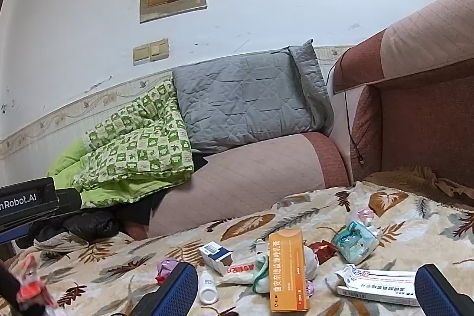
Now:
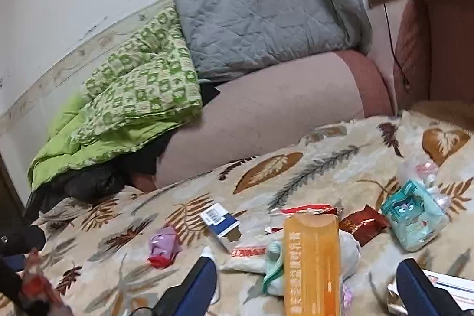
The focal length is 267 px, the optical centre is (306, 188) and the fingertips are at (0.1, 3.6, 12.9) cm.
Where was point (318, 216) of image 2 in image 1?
[291, 230]
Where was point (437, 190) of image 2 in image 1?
[374, 229]
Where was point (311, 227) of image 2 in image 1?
[286, 237]
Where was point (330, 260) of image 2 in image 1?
[298, 254]
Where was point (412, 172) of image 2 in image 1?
[355, 217]
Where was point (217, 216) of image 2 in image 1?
[213, 249]
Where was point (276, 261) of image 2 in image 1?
[262, 267]
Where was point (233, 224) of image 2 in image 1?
[227, 253]
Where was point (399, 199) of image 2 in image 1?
[345, 234]
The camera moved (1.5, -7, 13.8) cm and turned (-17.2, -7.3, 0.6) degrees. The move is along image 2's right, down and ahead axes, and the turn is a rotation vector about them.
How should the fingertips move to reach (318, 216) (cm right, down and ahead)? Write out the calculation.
In image 1: (291, 230)
Lens distortion: small
Without the rotation = (291, 230) rotated by (17.2, 7.3, -0.6) degrees = (325, 149)
Parallax in y = 149 - 216 = -67 px
Pixels from centre = 149 - 188 = -39 px
Depth = (focal length × move down - pixels from centre × move ahead) / parallax = (267 × (-7) - (-39) × 13.8) / (-67) = (-1869 - (-538.2)) / (-67) = -1330.8 / (-67) = 19.9 cm
Right of the camera = (x - centre x) × depth / focal length = (318 - 306) × 19.9 / 267 = 0.9 cm
Down from the camera = (y - centre y) × depth / focal length = (216 - 188) × 19.9 / 267 = 2.1 cm
Offset = (right, down, depth) - fingertips = (0.9, 2.1, 19.9) - (0.1, 3.6, 12.9) = (0.8, -1.5, 7.0) cm
If I closed now, would that point be between the fingertips? no
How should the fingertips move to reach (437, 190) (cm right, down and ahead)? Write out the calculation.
In image 1: (374, 229)
Lens distortion: noticeable, but triangulation still works here
Without the rotation = (374, 229) rotated by (17.2, 7.3, -0.6) degrees = (412, 147)
Parallax in y = 147 - 190 = -43 px
Pixels from centre = 147 - 188 = -41 px
Depth = (focal length × move down - pixels from centre × move ahead) / parallax = (267 × (-7) - (-41) × 13.8) / (-43) = (-1869 - (-565.8)) / (-43) = -1303.2 / (-43) = 30.3 cm
Right of the camera ≈ 16.3 cm
Down from the camera ≈ 0.3 cm
Offset = (right, down, depth) - fingertips = (16.3, 0.3, 30.3) - (0.1, 3.6, 12.9) = (16.2, -3.3, 17.4) cm
If I closed now, would that point be between the fingertips? no
